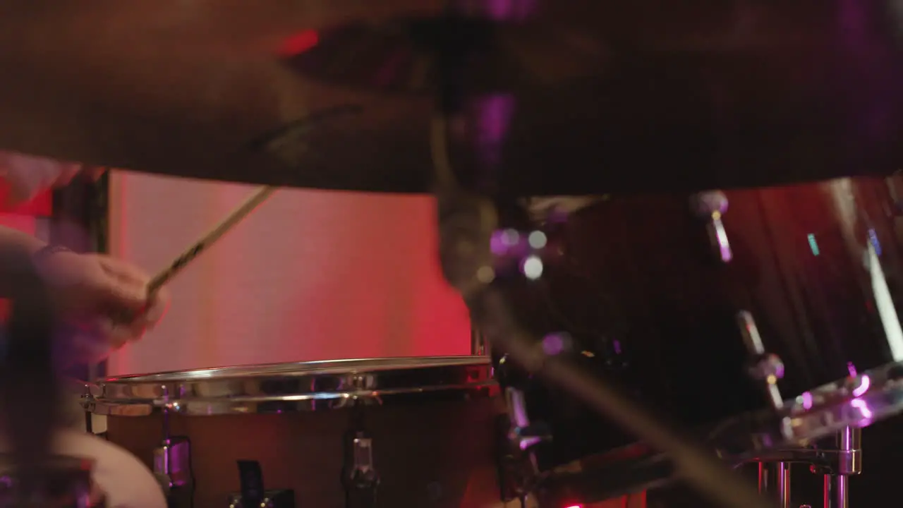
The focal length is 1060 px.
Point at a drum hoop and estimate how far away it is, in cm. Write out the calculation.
Location: (292, 385)
Opposite edges: (82, 403), (490, 375)
Span in pixels = √((490 − 82)² + (403 − 375)²) = 409 px
Physical span ≈ 33.8 cm
Distance from the camera = focal length × physical span / span in pixels = 1060 × 33.8 / 409 = 87.6 cm
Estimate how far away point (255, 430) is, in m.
0.864
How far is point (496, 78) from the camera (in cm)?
76.6
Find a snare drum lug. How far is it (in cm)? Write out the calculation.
Location: (175, 470)
Opposite edges: (170, 438), (180, 505)
Span in pixels = √((180 − 170)² + (505 − 438)²) = 68 px
Physical span ≈ 5.5 cm
Distance from the camera = focal length × physical span / span in pixels = 1060 × 5.5 / 68 = 85.7 cm
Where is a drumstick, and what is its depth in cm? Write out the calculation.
Location: (200, 248)
Opposite edges: (115, 320), (276, 188)
Span in pixels = √((276 − 115)² + (320 − 188)²) = 208 px
Physical span ≈ 22.1 cm
Distance from the camera = focal length × physical span / span in pixels = 1060 × 22.1 / 208 = 112.6 cm
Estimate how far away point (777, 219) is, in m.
0.709
